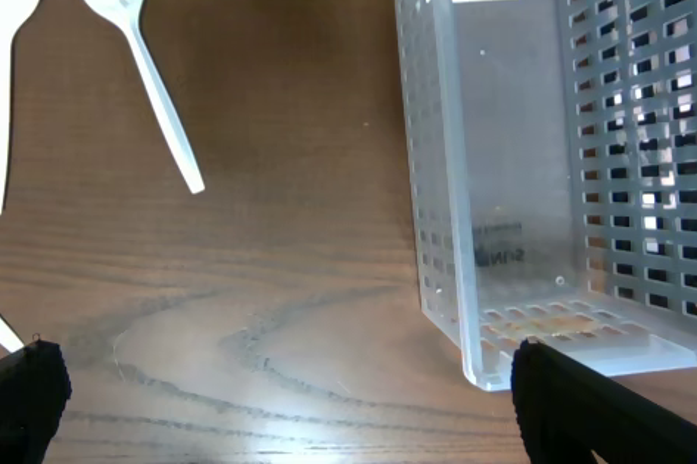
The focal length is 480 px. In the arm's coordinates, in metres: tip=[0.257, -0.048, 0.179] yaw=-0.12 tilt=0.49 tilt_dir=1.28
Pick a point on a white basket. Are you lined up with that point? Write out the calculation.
White basket: at (563, 80)
Going straight down, the gripper lands at: (252, 263)
Offset right in the picture ≈ 0.193 m
Offset up in the picture ≈ 0.117 m
Picture right, in the arm's axes = (cos(yaw), sin(yaw)) = (cos(-0.12), sin(-0.12)) = (0.993, -0.120)
Picture up, in the arm's axes = (-sin(yaw), cos(yaw)) = (0.120, 0.993)
Move = offset right * picture right + offset up * picture up = 0.193 * (0.993, -0.120) + 0.117 * (0.120, 0.993) = (0.206, 0.093) m
Target = tip + move = (0.257, -0.048) + (0.206, 0.093) = (0.463, 0.045) m
Distance to move = sqrt(0.206^2 + 0.093^2) = 0.226 m
Lined up (within 0.02 m)? 0.226 >= 0.02, so no
